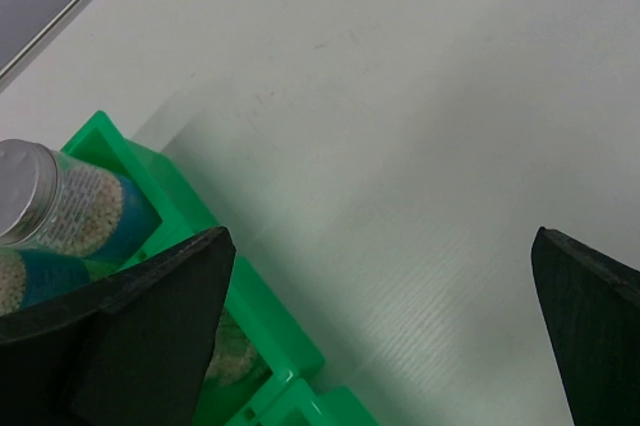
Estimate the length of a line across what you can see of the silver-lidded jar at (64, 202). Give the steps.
Real size: about 5.6 cm
Edges: (57, 253), (71, 158)
Size in pixels = sqrt((71 - 57)^2 + (253 - 158)^2) = 96 px
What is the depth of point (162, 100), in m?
0.448
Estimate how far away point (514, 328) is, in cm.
31.6
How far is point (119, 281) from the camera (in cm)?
10.0
